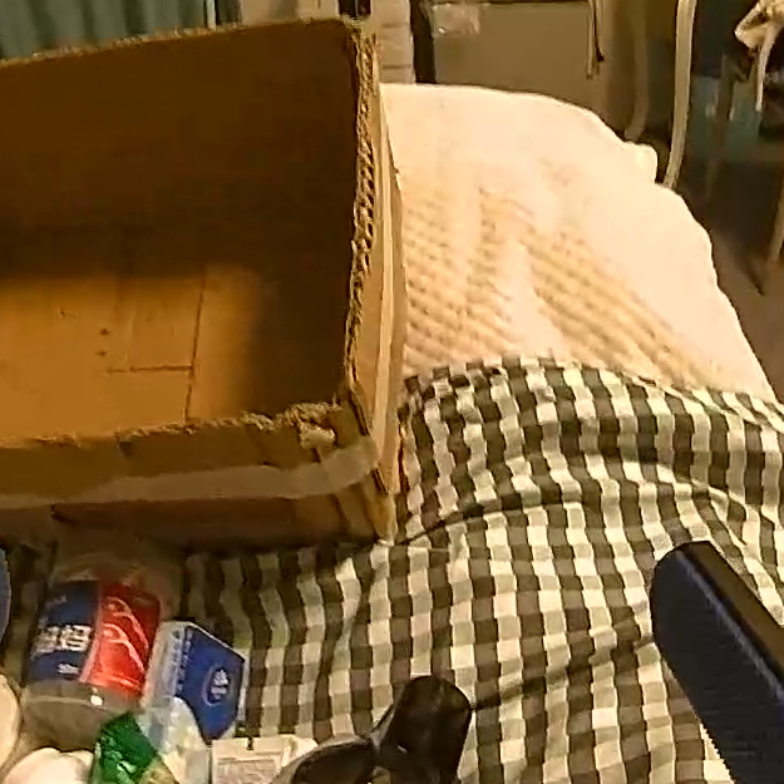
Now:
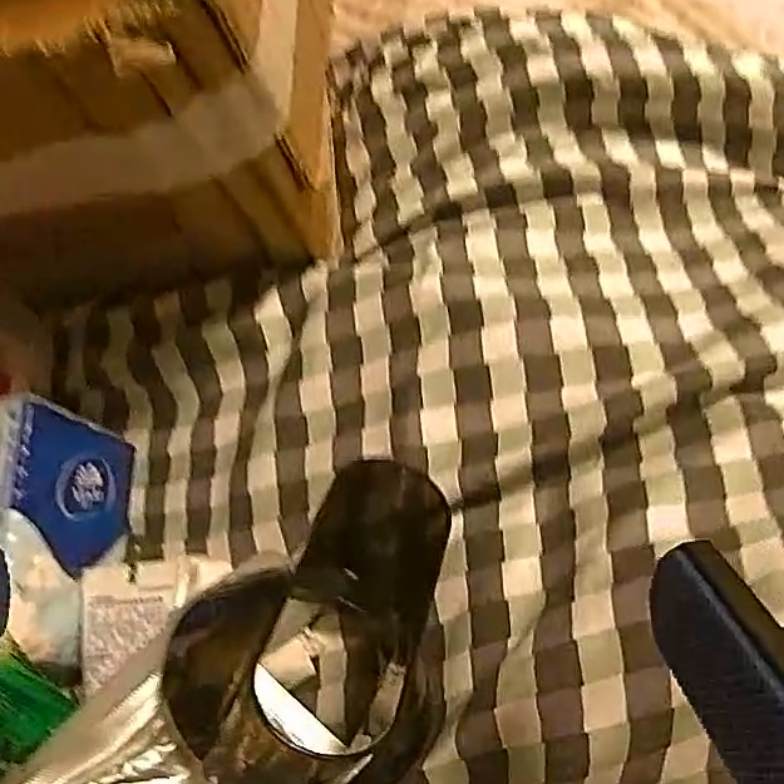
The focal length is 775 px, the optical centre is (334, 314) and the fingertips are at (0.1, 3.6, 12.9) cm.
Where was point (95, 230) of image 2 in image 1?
[231, 510]
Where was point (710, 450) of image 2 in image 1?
[636, 675]
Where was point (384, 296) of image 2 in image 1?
[429, 570]
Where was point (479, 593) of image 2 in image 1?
[486, 760]
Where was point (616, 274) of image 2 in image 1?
[586, 559]
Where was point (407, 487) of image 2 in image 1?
[442, 695]
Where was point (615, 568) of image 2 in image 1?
[571, 743]
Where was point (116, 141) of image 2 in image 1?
[278, 470]
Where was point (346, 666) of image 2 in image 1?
out of view
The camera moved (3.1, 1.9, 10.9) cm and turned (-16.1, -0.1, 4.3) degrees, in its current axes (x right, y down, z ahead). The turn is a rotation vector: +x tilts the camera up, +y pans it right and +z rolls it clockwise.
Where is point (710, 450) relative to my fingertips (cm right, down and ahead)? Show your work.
In image 1: (636, 675)
Lens distortion: too large to triangulate
Depth ≈ 16.2 cm
Right of the camera ≈ 8.7 cm
Down from the camera ≈ 3.1 cm
Offset = (right, down, depth) - fingertips = (8.7, 3.1, 16.2) - (0.1, 3.6, 12.9) = (8.6, -0.5, 3.3) cm
Between the fingers? no
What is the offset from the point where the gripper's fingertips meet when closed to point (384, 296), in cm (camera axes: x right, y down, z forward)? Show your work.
In image 1: (429, 570)
Lens distortion: too large to triangulate
Depth ≈ 22.2 cm
Right of the camera = (x - centre x) * depth / focal length = (384 - 334) * 22.2 / 775 = 1.4 cm
Down from the camera = (y - centre y) * depth / focal length = (296 - 314) * 22.2 / 775 = -0.5 cm
Offset = (right, down, depth) - fingertips = (1.4, -0.5, 22.2) - (0.1, 3.6, 12.9) = (1.3, -4.1, 9.3) cm
Between the fingers? no
